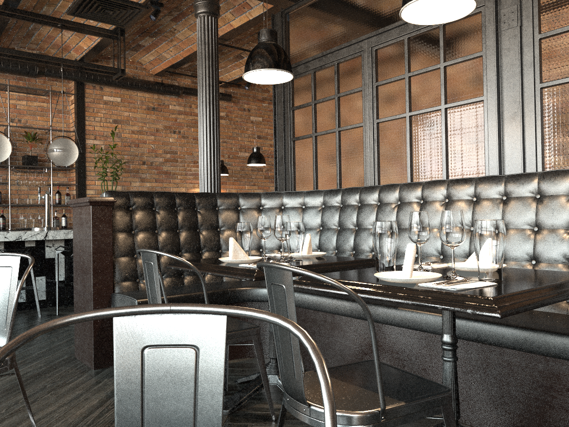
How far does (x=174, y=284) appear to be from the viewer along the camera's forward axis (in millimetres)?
3646

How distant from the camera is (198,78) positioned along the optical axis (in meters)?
4.55

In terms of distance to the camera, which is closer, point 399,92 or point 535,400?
point 535,400

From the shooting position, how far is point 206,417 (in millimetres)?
720

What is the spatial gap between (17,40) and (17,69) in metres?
0.58

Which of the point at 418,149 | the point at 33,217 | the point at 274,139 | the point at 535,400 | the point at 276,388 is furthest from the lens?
the point at 33,217

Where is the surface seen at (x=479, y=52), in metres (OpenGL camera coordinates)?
(1.31, 1.08, -3.32)

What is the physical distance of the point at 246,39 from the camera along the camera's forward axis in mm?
7405

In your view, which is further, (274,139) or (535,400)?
(274,139)

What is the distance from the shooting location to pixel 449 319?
1.86m

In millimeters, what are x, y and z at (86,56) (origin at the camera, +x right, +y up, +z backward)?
(-2979, 2361, -7410)

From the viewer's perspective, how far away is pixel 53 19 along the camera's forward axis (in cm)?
588

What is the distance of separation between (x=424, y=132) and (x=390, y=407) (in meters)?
2.70

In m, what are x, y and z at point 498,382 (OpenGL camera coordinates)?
(0.95, -0.75, -2.19)

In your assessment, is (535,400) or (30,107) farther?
(30,107)

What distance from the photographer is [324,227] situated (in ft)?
12.5

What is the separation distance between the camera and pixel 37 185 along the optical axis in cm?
735

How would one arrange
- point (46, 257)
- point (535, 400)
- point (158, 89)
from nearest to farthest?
point (535, 400) < point (46, 257) < point (158, 89)

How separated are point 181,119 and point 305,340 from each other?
27.9ft

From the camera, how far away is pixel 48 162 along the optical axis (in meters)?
7.76

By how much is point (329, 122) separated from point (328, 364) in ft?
7.46

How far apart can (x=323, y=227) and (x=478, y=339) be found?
174cm

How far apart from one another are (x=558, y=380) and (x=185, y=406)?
183cm
